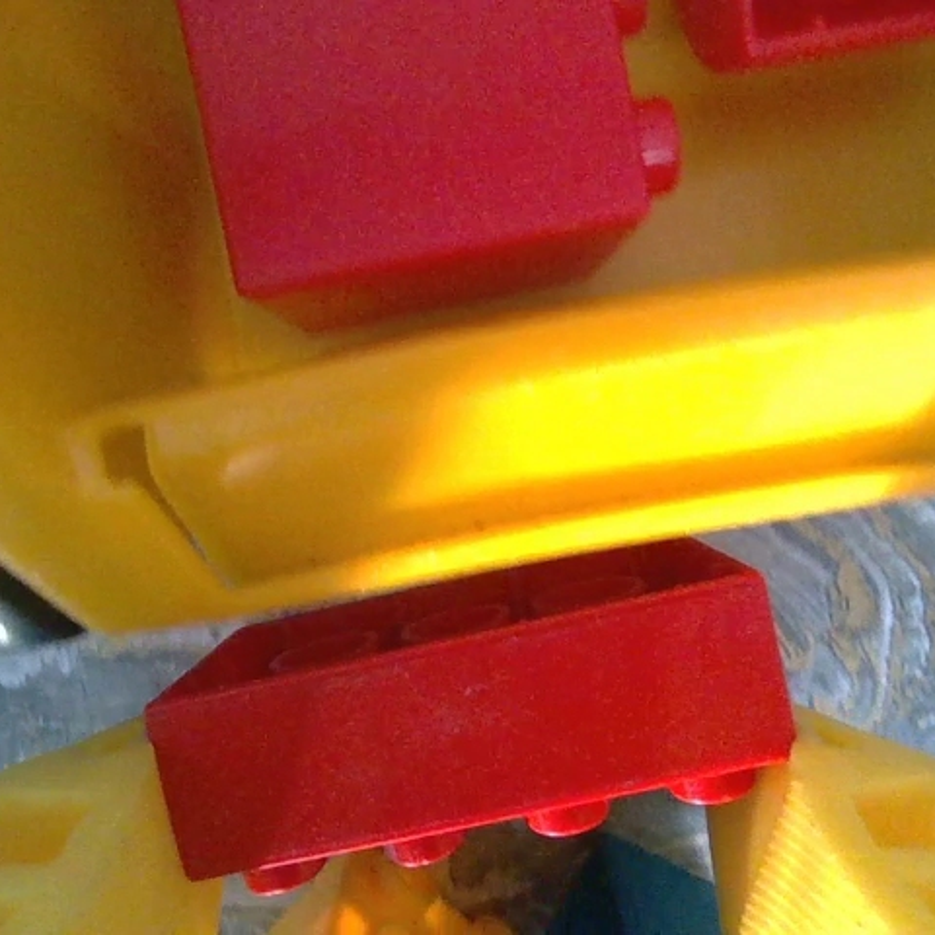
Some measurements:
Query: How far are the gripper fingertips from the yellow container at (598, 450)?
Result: roughly 47 mm
